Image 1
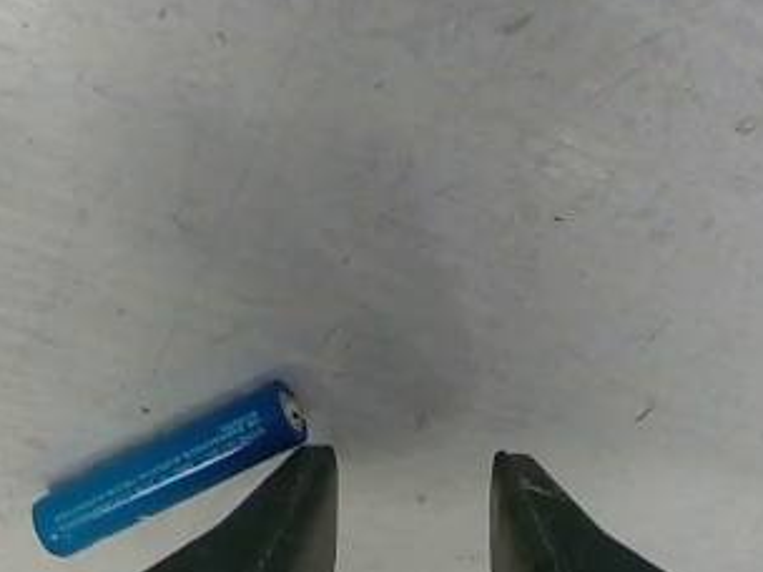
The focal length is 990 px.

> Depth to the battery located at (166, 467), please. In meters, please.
approximately 0.142 metres
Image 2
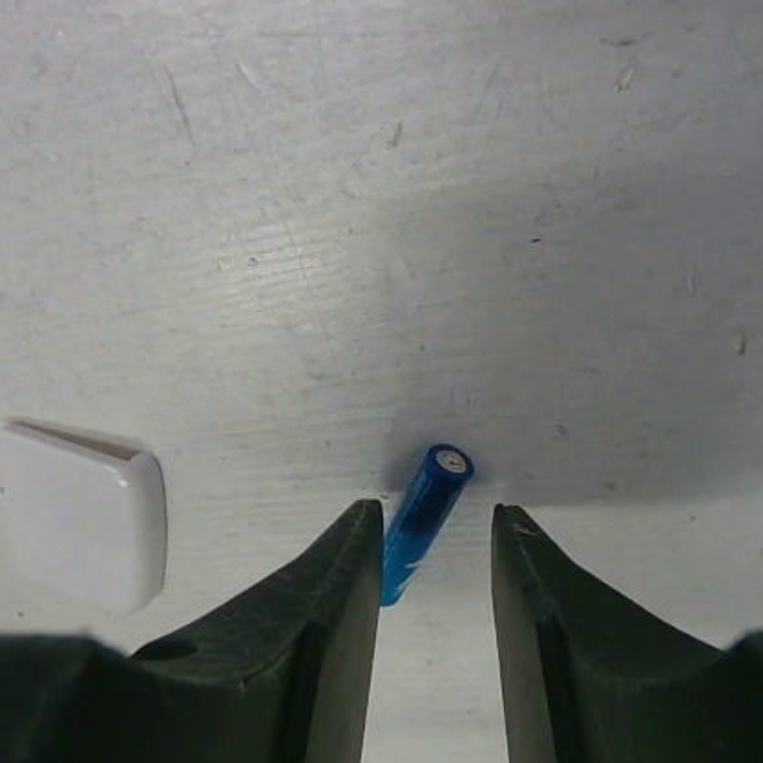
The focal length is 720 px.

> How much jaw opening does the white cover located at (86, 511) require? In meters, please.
approximately 0.038 metres
